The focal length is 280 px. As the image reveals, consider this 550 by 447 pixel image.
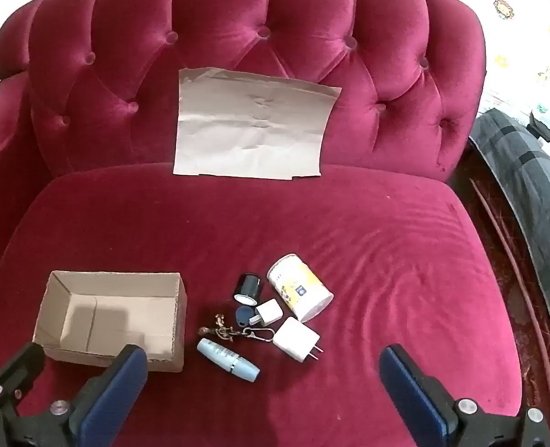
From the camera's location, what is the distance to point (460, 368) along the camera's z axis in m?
0.356

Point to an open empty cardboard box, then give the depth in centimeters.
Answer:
(110,318), 35.6 centimeters

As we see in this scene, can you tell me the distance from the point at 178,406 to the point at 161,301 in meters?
0.157

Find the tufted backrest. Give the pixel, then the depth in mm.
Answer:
(261,39), 491 mm

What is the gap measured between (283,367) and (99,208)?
1.533 ft

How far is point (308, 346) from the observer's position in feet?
1.133

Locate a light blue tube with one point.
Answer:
(228, 358)

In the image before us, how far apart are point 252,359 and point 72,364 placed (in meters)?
0.279

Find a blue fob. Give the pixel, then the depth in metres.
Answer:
(245, 315), 0.391 metres

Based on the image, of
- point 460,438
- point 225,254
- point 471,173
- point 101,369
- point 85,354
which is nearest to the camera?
point 460,438

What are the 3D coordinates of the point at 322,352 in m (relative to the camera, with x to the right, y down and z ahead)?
(0.069, 0.180, 0.365)

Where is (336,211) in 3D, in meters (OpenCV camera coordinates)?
(0.119, -0.026, 0.539)

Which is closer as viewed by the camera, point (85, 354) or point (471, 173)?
point (85, 354)

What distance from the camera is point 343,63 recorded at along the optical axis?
50.7 cm

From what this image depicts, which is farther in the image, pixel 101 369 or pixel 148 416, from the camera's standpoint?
pixel 101 369

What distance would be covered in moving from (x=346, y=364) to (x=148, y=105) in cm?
61.7

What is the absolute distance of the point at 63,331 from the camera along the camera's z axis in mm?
326

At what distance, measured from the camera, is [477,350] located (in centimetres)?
37.7

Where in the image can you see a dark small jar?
[249, 288]

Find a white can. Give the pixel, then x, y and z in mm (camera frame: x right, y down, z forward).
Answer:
(300, 286), at (35, 85, 372)

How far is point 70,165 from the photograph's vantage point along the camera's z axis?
581 millimetres

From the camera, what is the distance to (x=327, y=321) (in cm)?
39.8

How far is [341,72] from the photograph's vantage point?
0.516 m
